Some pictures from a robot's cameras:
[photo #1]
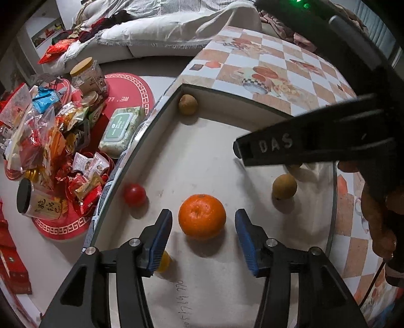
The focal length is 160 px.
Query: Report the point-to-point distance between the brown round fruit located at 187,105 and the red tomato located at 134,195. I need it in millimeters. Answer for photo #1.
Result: ~118 millimeters
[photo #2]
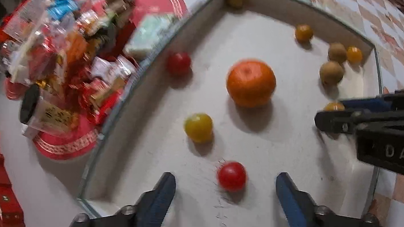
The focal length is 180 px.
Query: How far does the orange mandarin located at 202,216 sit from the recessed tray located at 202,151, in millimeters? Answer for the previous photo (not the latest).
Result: ~81 millimeters
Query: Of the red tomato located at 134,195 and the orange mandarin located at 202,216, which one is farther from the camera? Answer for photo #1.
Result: the red tomato
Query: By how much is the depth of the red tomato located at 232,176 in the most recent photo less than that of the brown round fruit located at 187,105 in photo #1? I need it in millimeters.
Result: 59 millimeters
